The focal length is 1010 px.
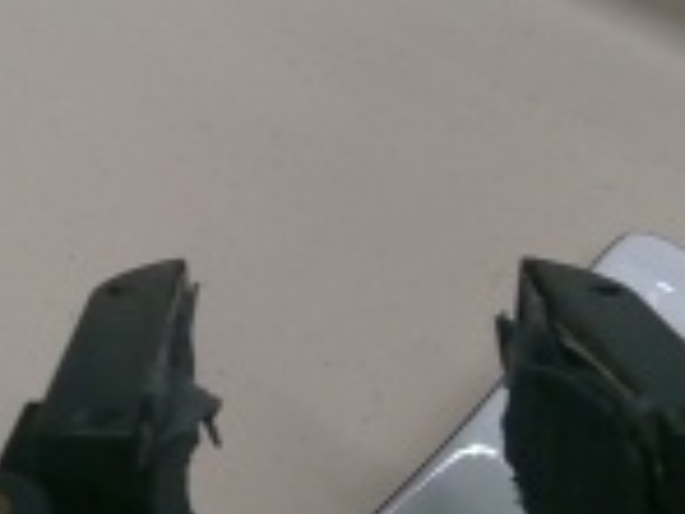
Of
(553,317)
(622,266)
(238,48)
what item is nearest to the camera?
(553,317)

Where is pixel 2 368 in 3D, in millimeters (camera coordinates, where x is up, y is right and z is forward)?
(-17, -52, 148)

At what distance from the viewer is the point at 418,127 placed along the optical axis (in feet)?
0.560

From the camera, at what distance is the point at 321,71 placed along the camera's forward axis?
0.582 ft

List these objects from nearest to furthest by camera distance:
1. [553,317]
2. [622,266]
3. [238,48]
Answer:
[553,317] → [622,266] → [238,48]

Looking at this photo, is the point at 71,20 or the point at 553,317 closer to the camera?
the point at 553,317

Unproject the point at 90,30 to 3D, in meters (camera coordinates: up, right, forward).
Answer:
(0.042, -0.047, 0.184)

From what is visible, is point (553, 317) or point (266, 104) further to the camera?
point (266, 104)

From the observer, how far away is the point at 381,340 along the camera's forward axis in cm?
15.0

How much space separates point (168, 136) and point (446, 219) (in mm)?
49

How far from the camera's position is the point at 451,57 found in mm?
178

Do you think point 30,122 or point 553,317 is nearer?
point 553,317

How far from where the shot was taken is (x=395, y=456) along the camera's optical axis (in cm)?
14.1

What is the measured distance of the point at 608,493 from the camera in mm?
76

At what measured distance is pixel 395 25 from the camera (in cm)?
18.2

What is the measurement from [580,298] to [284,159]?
85mm

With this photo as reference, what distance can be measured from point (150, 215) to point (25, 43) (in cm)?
4.7

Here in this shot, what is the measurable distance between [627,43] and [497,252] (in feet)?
0.160

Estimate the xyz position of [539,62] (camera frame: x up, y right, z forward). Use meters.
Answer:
(0.033, 0.033, 0.178)

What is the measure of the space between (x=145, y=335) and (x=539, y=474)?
0.036 meters

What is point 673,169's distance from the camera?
0.544 ft

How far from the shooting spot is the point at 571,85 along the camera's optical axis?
17.5cm

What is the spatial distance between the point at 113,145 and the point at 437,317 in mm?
63
